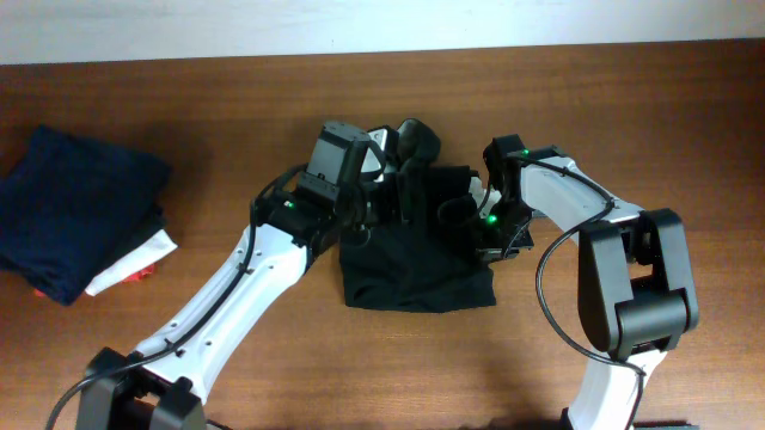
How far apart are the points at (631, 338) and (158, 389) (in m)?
0.424
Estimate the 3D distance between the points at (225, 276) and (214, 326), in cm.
5.2
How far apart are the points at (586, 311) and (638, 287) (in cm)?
5.6
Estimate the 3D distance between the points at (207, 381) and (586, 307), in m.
0.365
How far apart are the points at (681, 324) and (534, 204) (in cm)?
22.3
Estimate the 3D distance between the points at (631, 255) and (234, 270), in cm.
39.1
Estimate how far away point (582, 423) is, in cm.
66.6
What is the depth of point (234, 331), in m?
0.472
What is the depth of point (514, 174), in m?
0.714
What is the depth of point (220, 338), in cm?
45.4
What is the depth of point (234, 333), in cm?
47.4
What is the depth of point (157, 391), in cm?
44.4
